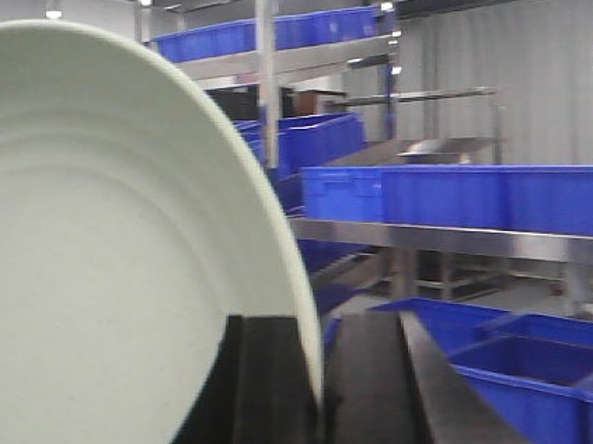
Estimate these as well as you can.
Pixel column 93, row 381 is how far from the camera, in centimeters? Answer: 18.8 centimeters, roughly.
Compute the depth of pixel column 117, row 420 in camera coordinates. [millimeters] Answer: Roughly 185 millimeters.
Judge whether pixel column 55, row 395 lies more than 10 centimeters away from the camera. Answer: yes
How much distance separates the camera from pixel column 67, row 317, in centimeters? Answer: 19.4 centimeters, roughly.
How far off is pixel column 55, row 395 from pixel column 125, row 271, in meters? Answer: The distance is about 0.037 meters.
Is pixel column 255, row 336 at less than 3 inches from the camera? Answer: no
